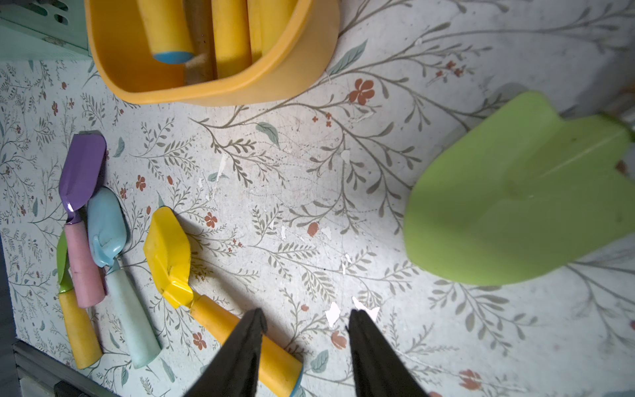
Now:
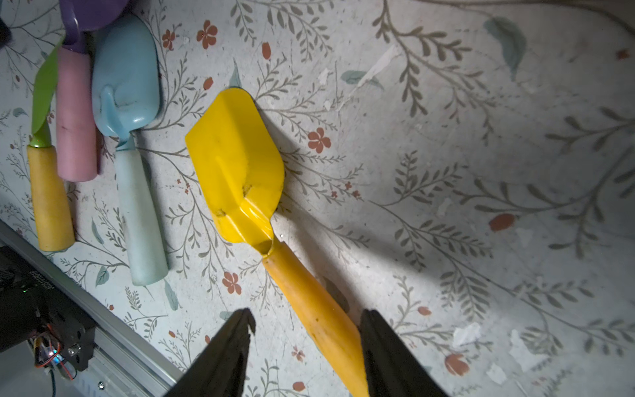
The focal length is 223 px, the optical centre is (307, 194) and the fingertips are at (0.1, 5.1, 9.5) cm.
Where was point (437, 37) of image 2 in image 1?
[239, 142]
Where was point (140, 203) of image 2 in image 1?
[128, 305]
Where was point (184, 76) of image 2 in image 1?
[136, 210]
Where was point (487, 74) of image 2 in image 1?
[268, 151]
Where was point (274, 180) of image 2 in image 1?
[184, 257]
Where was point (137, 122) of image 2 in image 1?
[116, 250]
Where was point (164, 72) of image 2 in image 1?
[126, 213]
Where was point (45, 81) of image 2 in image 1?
[61, 247]
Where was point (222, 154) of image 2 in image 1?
[157, 252]
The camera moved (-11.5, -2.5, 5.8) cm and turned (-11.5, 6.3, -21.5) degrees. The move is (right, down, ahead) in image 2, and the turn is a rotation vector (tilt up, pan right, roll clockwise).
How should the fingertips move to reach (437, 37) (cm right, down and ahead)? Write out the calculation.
Same point in image 1: (239, 142)
Lens distortion: small
Corrected for the turn = (239, 142) rotated by (11.5, -6.3, 21.5) degrees = (241, 60)
Parallax in x = 241 - 437 = -196 px
Pixels from centre = 241 - 307 = -66 px
Depth = (focal length * move right - pixels from centre * move ahead) / parallax = (223 * (-11.5) - (-66) * 5.8) / (-196) = (-2564.5 - (-382.8)) / (-196) = -2181.7 / (-196) = 11.1 cm
Right of the camera ~ 6.5 cm
Down from the camera ~ -7.3 cm
Offset = (right, down, depth) - fingertips = (6.5, -7.3, 11.1) - (0.1, 5.1, 9.5) = (6.4, -12.4, 1.6) cm
Would closing now pinch that exact spot? no
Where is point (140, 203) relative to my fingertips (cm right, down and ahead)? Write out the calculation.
Same point in image 1: (128, 305)
Lens distortion: small
Corrected for the turn = (128, 305) rotated by (11.5, -6.3, 21.5) degrees = (72, 184)
Parallax in x = 72 - 140 = -68 px
Pixels from centre = 72 - 307 = -235 px
Depth = (focal length * move right - pixels from centre * move ahead) / parallax = (223 * (-11.5) - (-235) * 5.8) / (-68) = (-2564.5 - (-1363)) / (-68) = -1201.5 / (-68) = 17.7 cm
Right of the camera = (x - centre x) * depth / focal length = (140 - 307) * 17.7 / 223 = -13.3 cm
Down from the camera = (y - centre y) * depth / focal length = (203 - 194) * 17.7 / 223 = 0.7 cm
Offset = (right, down, depth) - fingertips = (-13.3, 0.7, 17.7) - (0.1, 5.1, 9.5) = (-13.4, -4.4, 8.2) cm
Would closing now pinch that exact spot? no
